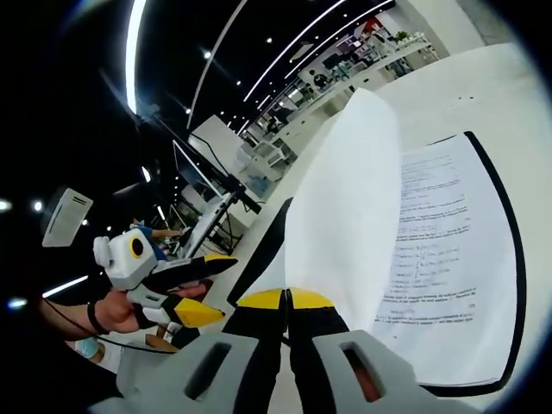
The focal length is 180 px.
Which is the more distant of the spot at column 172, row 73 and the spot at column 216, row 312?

The spot at column 172, row 73

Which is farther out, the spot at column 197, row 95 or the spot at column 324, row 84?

The spot at column 324, row 84

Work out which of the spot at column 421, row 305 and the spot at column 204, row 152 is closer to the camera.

The spot at column 421, row 305

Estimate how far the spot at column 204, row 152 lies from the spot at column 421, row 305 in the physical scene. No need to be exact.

~483 cm

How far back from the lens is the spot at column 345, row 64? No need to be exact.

~380 cm

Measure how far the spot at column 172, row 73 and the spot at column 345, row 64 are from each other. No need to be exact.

~454 cm

